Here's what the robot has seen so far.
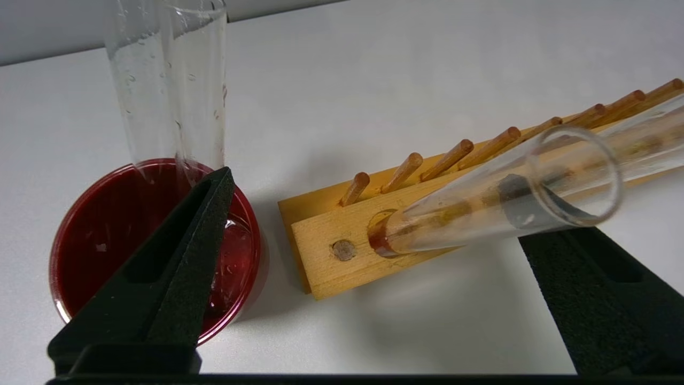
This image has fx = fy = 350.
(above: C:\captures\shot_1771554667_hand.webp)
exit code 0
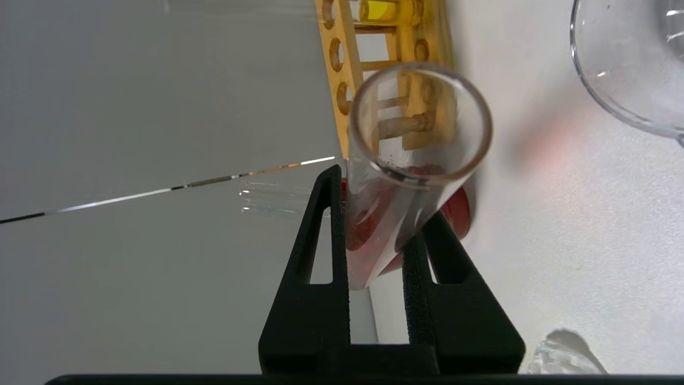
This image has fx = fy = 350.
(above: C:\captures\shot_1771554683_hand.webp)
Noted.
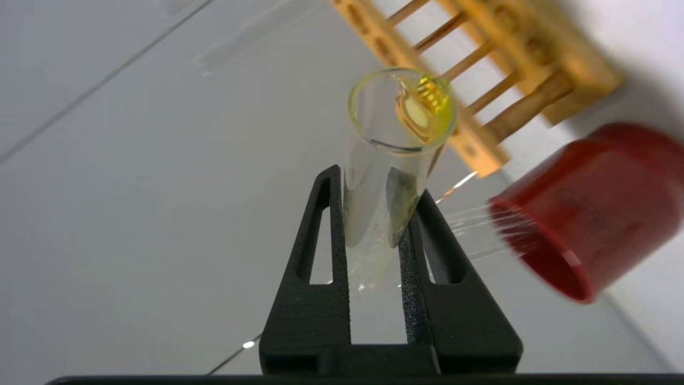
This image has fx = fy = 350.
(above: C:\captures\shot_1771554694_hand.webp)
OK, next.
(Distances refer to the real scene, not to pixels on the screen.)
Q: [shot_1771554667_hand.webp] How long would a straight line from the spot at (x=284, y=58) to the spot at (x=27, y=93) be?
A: 0.185 m.
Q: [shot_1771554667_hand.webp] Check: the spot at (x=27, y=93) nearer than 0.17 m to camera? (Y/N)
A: N.
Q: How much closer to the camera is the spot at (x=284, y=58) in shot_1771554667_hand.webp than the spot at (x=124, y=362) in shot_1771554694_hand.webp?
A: 0.169 m.
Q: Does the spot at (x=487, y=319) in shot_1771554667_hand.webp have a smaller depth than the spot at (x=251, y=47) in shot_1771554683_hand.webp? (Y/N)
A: Y.
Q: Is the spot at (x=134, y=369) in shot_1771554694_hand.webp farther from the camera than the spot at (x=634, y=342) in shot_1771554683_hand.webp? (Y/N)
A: Y.
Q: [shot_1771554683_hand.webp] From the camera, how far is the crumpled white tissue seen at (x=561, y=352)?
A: 0.226 m.
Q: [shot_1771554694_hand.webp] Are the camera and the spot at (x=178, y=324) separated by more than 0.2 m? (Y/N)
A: Y.
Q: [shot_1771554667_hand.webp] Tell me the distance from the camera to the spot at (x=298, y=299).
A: 0.225 m.
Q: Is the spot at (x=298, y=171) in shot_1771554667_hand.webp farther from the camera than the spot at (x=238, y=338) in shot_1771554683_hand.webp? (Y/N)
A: N.
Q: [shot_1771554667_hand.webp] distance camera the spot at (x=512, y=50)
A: 0.294 m.
